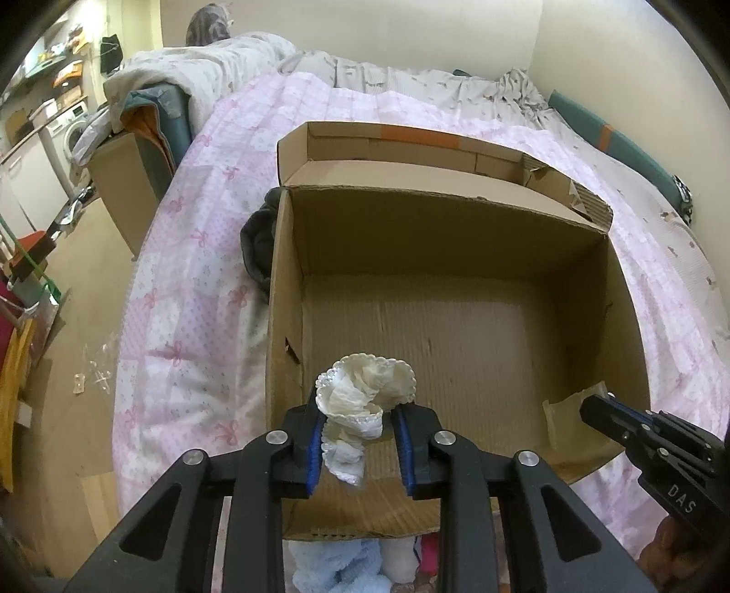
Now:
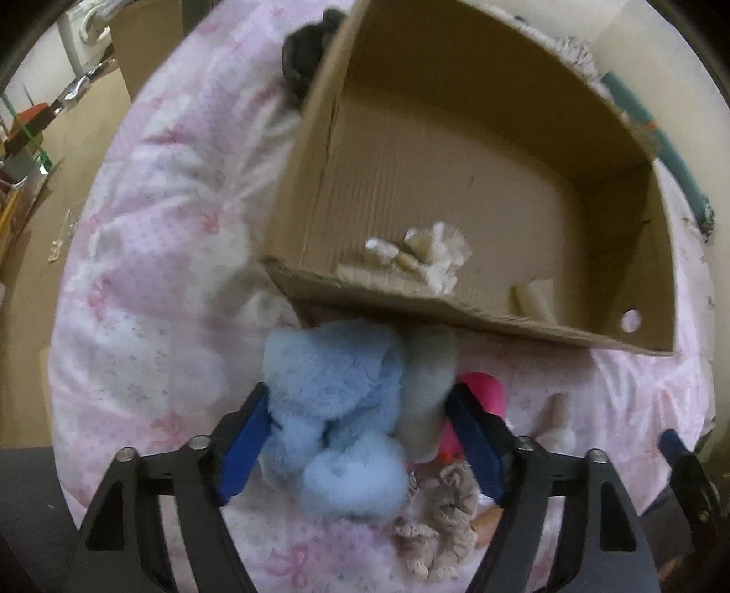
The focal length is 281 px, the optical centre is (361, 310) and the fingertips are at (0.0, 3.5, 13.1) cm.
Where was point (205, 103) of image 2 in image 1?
[193, 317]
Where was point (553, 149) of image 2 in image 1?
[506, 267]
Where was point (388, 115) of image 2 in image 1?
[346, 305]
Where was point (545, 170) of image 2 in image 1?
[503, 287]
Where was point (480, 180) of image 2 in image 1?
[438, 337]
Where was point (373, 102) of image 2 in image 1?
[331, 295]
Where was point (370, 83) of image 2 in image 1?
[324, 273]
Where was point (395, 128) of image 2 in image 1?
[354, 318]
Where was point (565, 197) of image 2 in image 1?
[528, 305]
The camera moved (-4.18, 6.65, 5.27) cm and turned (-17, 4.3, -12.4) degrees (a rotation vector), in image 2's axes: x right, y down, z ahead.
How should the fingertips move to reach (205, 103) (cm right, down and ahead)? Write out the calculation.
Same point in image 1: (193, 317)
Lens distortion: too large to triangulate
Depth ≈ 14.9 cm
Right of the camera ≈ -12.1 cm
Down from the camera ≈ -16.1 cm
From the fingertips = (right, down, depth) − fingertips = (-12.1, -16.1, 14.9) − (0.0, 3.5, 13.1) = (-12.1, -19.6, 1.8) cm
Would the fingertips close on that exact spot? no
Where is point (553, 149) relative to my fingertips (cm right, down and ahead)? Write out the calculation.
Same point in image 1: (506, 267)
Lens distortion: too large to triangulate
Depth ≈ 18.3 cm
Right of the camera ≈ 17.7 cm
Down from the camera ≈ -14.8 cm
From the fingertips = (right, down, depth) − fingertips = (17.7, -14.8, 18.3) − (0.0, 3.5, 13.1) = (17.7, -18.3, 5.2) cm
Would the fingertips close on that exact spot? no
